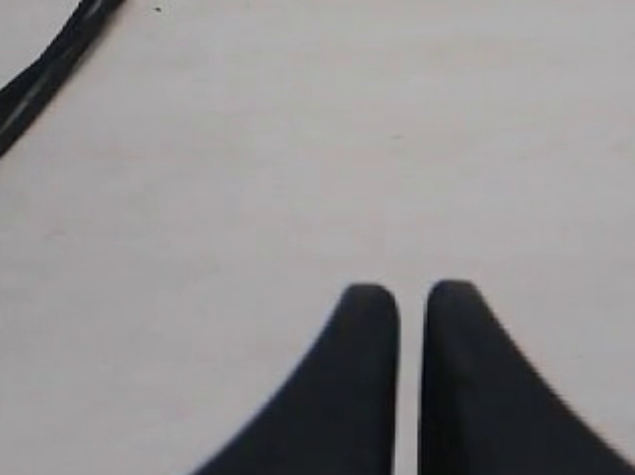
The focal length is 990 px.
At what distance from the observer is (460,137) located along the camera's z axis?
44.0 centimetres

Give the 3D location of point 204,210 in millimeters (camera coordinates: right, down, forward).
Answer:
(-48, -12, 426)

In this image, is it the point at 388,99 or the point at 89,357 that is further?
the point at 388,99

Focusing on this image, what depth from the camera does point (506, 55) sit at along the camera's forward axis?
0.486 metres

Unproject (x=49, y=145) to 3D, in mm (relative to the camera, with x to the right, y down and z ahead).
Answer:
(-125, -44, 475)

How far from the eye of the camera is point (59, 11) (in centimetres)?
56.9

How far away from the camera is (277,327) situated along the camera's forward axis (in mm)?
371

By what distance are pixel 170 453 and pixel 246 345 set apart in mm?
48

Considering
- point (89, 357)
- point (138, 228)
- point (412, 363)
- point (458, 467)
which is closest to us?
point (458, 467)

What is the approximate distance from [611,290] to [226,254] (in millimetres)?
150

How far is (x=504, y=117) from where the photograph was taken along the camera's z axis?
0.447 metres

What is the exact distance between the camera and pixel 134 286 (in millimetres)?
397

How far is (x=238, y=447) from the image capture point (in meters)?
0.081

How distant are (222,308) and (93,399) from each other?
0.181 feet

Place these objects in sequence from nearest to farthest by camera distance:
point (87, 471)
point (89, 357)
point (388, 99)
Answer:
point (87, 471) < point (89, 357) < point (388, 99)

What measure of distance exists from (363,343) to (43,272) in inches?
13.03

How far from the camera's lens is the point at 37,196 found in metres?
0.447

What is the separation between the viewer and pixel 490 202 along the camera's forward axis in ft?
1.332

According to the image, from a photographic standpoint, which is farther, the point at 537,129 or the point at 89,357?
the point at 537,129

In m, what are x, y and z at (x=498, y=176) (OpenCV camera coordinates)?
(0.077, -0.026, 0.418)

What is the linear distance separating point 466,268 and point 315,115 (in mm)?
125

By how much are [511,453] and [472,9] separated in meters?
0.469

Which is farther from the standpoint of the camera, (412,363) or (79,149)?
(79,149)
